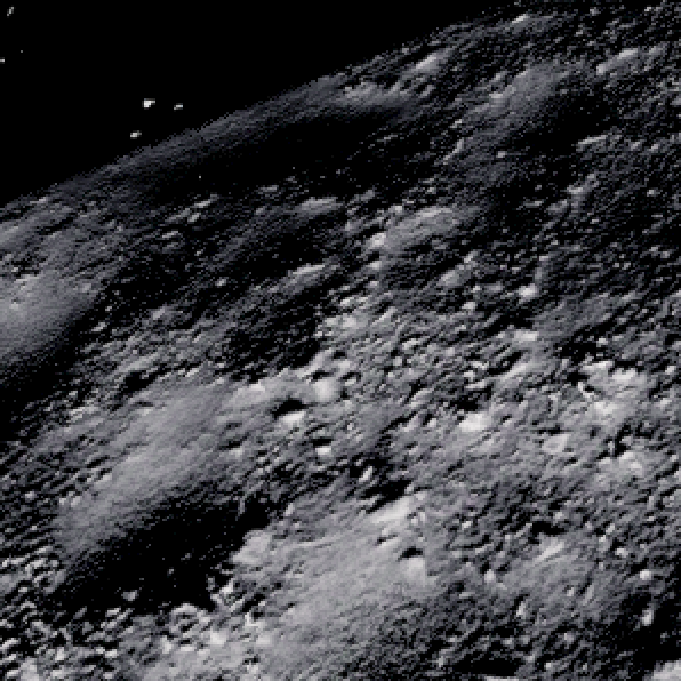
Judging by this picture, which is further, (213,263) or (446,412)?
(213,263)

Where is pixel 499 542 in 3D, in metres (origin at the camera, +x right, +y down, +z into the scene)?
(0.48, 0.58, 2.17)

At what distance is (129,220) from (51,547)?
1583 mm

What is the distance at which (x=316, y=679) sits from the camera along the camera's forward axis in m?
2.17

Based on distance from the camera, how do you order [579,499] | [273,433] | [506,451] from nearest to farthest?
[579,499]
[506,451]
[273,433]

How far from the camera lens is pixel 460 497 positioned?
2285 millimetres

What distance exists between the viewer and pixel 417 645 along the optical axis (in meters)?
2.11

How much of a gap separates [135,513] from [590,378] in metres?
1.61

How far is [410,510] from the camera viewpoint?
232cm

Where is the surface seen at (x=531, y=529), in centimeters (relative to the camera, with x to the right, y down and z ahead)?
(57, 54, 215)

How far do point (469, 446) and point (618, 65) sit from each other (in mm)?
2103

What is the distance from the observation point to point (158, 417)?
2.90 m

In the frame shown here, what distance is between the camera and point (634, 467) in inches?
83.7

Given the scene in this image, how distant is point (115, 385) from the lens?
3.07m

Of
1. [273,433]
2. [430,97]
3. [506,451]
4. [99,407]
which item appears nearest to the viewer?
[506,451]

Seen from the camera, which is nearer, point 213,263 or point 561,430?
point 561,430

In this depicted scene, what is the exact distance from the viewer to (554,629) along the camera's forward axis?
2.00 metres

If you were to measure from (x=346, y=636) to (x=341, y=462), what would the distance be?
529 mm

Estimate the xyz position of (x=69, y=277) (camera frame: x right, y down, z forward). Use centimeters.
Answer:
(-122, -31, 355)

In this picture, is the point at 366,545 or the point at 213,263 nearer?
the point at 366,545

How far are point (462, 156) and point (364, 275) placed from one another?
0.77 meters

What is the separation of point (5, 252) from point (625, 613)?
10.7 ft

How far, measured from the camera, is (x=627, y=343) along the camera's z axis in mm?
2346
